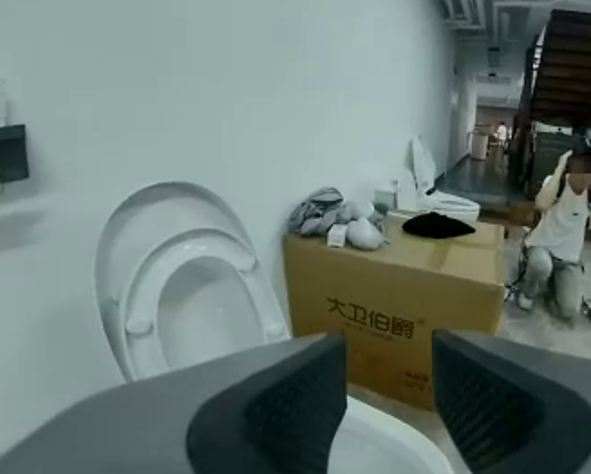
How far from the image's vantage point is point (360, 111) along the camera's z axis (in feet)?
4.658

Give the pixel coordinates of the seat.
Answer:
(138, 310)

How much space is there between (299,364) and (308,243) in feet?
3.233

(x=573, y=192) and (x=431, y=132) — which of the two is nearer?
(x=573, y=192)

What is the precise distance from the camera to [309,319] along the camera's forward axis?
121.8 cm

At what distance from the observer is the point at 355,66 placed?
1.280 metres

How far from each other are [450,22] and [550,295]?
359.9 centimetres

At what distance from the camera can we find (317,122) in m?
1.163

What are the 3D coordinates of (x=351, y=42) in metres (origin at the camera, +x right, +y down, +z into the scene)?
(0.235, -1.012, 1.200)

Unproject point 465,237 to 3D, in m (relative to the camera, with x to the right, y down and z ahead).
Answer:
(0.703, 0.023, 1.005)

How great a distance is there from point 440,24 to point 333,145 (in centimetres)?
281.3

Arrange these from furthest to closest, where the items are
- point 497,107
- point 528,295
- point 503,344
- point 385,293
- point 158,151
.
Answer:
1. point 497,107
2. point 528,295
3. point 385,293
4. point 158,151
5. point 503,344

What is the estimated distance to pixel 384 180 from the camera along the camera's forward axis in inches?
73.73

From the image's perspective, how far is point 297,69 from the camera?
38.71 inches

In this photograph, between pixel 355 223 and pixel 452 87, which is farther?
pixel 452 87

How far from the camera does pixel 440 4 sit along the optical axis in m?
2.285

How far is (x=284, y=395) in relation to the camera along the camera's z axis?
8.7 cm

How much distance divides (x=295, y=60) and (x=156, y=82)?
0.565m
